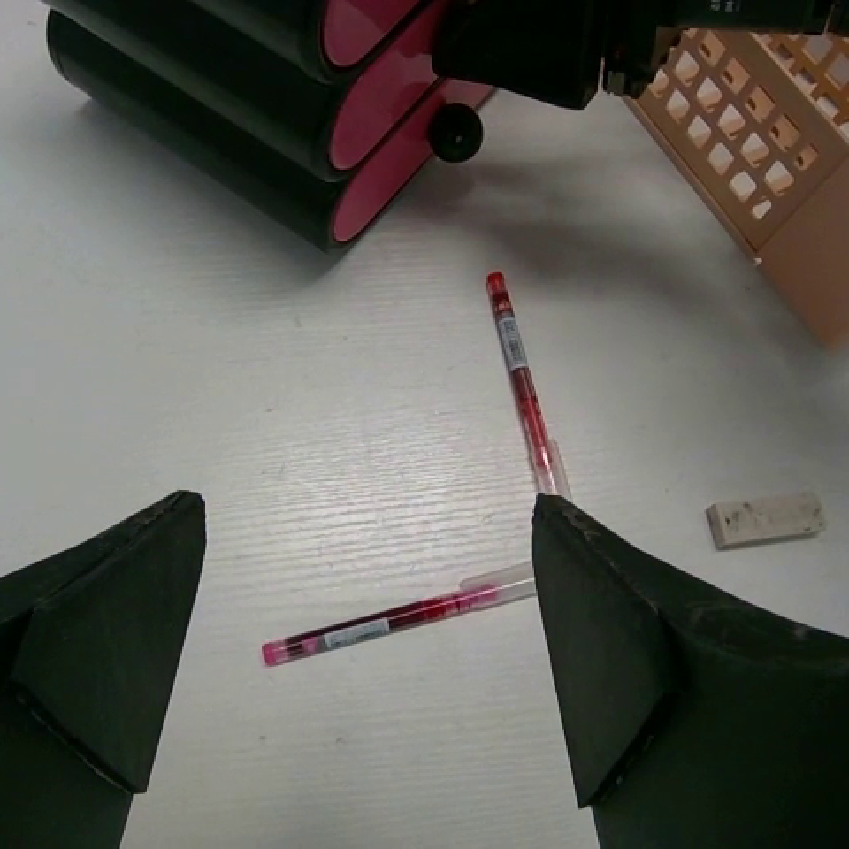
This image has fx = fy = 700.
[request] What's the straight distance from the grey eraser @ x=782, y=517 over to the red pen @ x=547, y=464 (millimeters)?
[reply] ~119 mm.
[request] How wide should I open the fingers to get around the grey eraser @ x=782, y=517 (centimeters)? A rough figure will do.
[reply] ~2 cm.
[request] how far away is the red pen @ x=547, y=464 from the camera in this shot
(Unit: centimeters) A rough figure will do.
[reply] ~35 cm.
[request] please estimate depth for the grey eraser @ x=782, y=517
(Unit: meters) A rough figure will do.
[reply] ~0.34 m.
